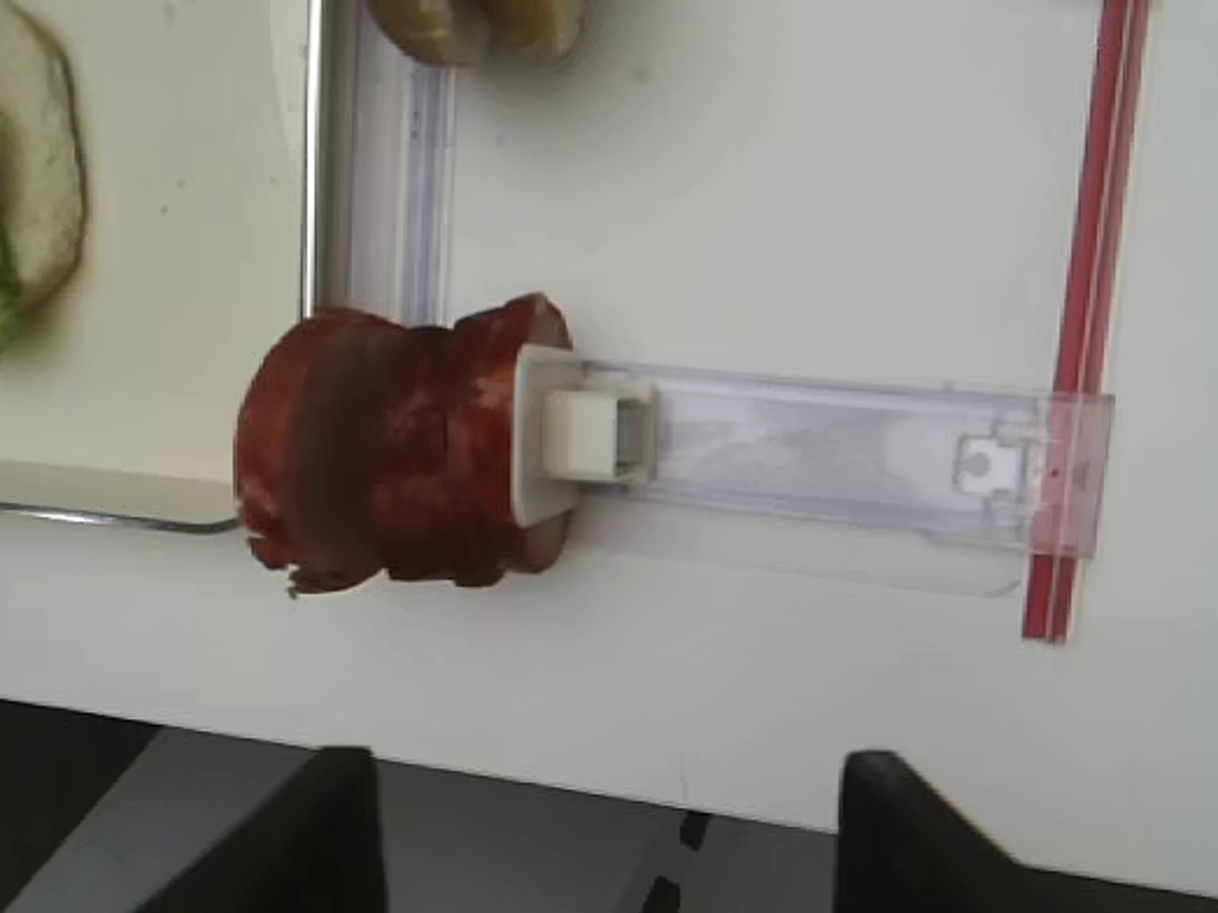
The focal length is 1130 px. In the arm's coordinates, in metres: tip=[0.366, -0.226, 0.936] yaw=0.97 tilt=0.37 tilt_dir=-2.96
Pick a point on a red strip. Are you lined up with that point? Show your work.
Red strip: at (1084, 362)
Going straight down, the gripper lands at: (787, 574)
Offset right in the image: about 0.067 m
Offset up in the image: about 0.053 m
Image right, in the arm's axes = (cos(yaw), sin(yaw)) = (cos(0.97), sin(0.97)) = (0.565, 0.825)
Image up, in the arm's axes = (-sin(yaw), cos(yaw)) = (-0.825, 0.565)
Move = offset right * image right + offset up * image up = 0.067 * (0.565, 0.825) + 0.053 * (-0.825, 0.565) = (-0.006, 0.085) m
New position = tip + move = (0.366, -0.226) + (-0.006, 0.085) = (0.360, -0.141) m
Length of the move = sqrt((-0.006)^2 + 0.085^2) = 0.085 m
Lined up (within 0.02 m)? 0.085 >= 0.02, so no
